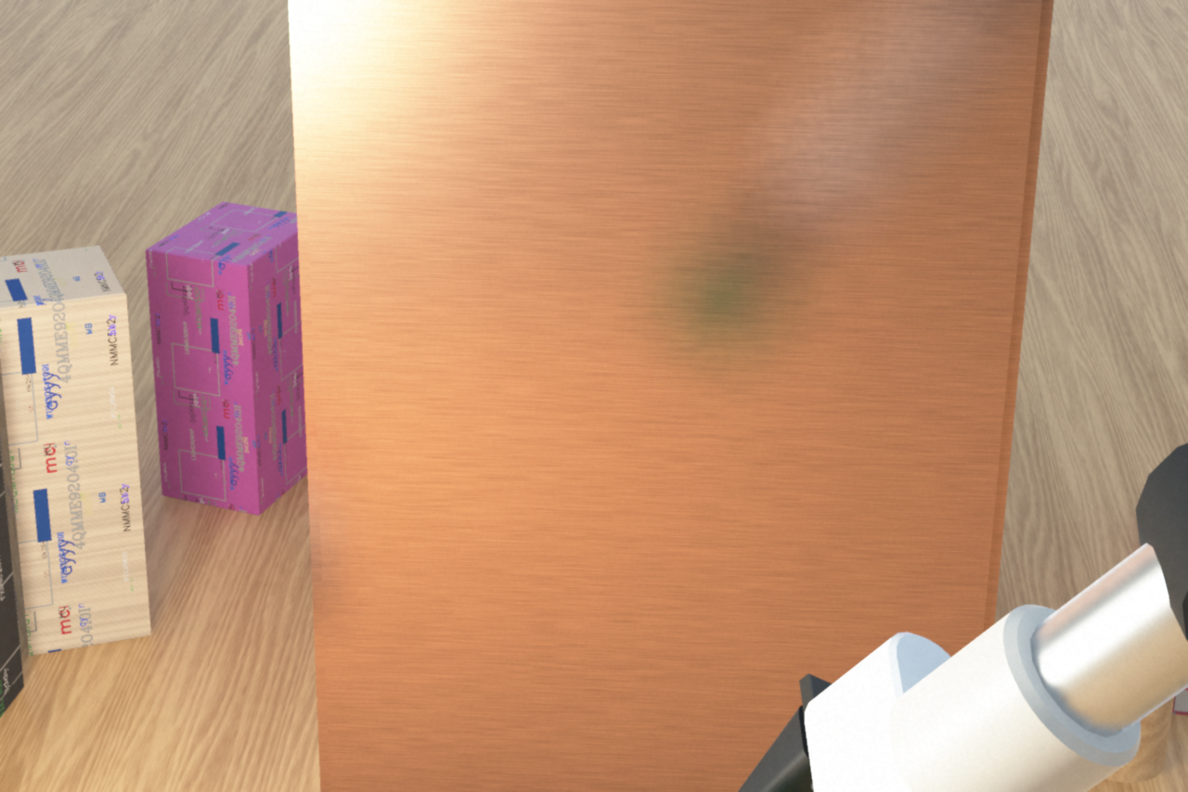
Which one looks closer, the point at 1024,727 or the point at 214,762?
the point at 1024,727

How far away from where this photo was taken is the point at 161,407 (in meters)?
1.457

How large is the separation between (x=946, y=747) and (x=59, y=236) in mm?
1286

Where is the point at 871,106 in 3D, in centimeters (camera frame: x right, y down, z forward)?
(11.7, -12.2, 101.6)

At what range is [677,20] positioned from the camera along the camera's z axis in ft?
3.296

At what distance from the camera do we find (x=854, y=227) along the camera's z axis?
1039 millimetres

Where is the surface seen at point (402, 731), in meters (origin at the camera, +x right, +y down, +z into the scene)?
(-0.092, 0.161, 1.158)

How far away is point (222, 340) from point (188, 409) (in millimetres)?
56

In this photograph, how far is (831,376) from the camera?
106.9 centimetres

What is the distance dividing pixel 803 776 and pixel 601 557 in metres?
0.301

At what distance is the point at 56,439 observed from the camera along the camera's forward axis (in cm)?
126.3

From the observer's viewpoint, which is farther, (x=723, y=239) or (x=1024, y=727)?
(x=723, y=239)

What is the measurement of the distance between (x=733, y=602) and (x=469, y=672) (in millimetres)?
131

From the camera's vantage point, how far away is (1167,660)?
703 millimetres

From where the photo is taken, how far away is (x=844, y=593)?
1.114 meters

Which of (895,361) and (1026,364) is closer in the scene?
(895,361)

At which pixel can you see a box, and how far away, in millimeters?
[71, 452], 1269 millimeters

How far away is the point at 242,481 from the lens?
145.6 cm
